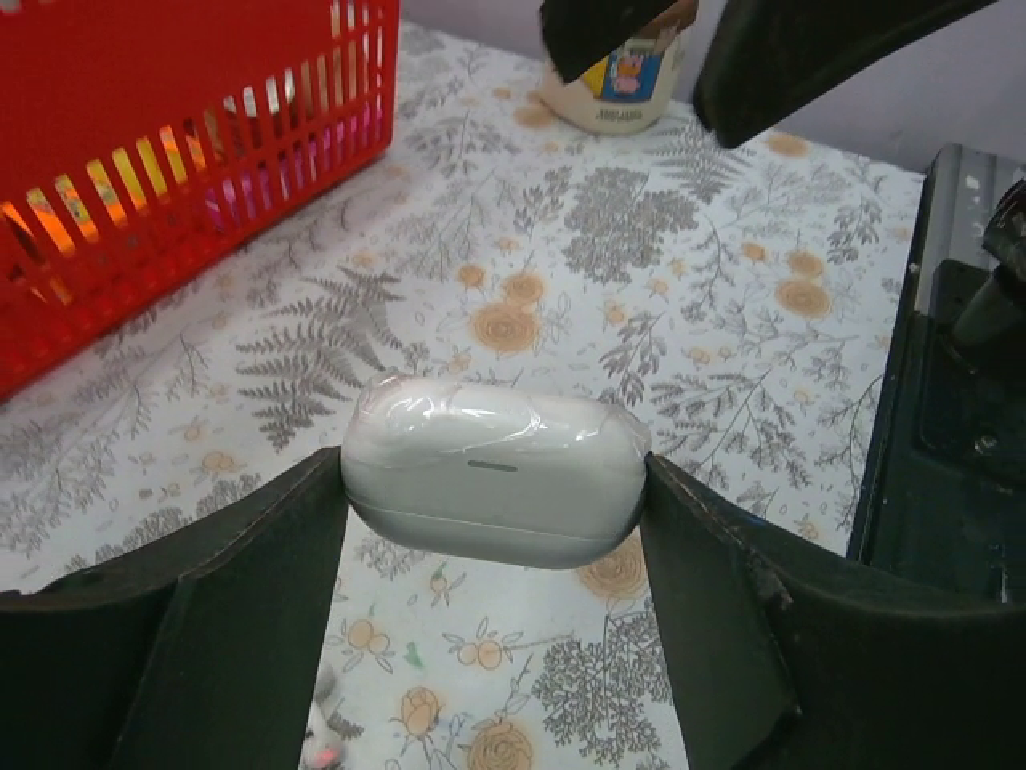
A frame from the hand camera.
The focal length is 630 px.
object width the white charging case @ column 478, row 472: 3.7 cm.
length (the white charging case @ column 478, row 472): 6.4 cm.
